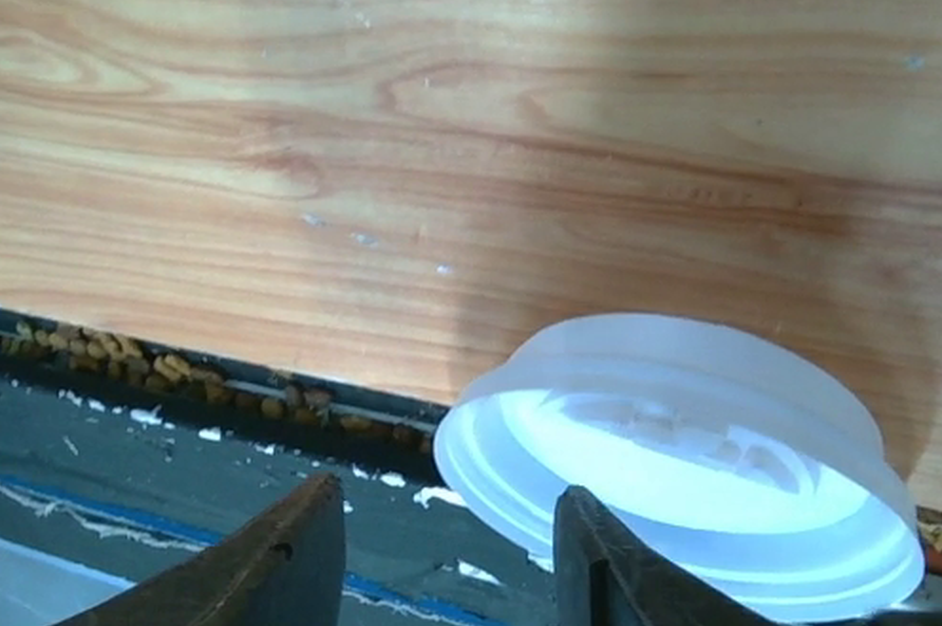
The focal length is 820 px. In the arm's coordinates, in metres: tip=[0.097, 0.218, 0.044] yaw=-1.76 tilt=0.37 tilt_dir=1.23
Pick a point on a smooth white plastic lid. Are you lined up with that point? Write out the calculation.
Smooth white plastic lid: at (798, 494)
Spot straight below the gripper: (475, 432)
Gap right in the picture: about 0.062 m
Gap up in the picture: about -0.011 m
Picture right, in the arm's axes = (cos(yaw), sin(yaw)) = (cos(-1.76), sin(-1.76)) = (-0.188, -0.982)
Picture up, in the arm's axes = (-sin(yaw), cos(yaw)) = (0.982, -0.188)
Move = gap right * picture right + gap up * picture up = 0.062 * (-0.188, -0.982) + (-0.011) * (0.982, -0.188) = (-0.022, -0.059) m
New position = tip + move = (0.097, 0.218) + (-0.022, -0.059) = (0.075, 0.159) m
Distance to move = sqrt((-0.022)^2 + (-0.059)^2) = 0.063 m
Lined up (within 0.02 m)? 0.063 >= 0.02, so no
